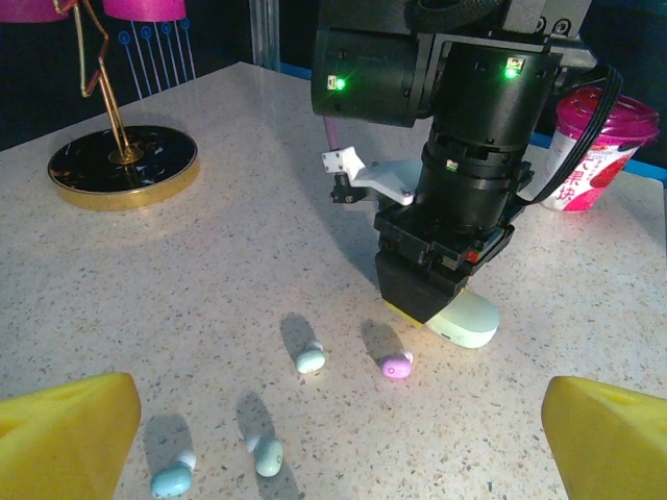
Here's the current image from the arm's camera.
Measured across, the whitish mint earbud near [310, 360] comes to 2.3 cm.
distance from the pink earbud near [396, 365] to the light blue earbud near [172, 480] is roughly 15.1 cm
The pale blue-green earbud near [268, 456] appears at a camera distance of 22.9 cm.
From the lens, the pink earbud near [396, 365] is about 27.9 cm away.
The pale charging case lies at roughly 29.4 cm from the camera.
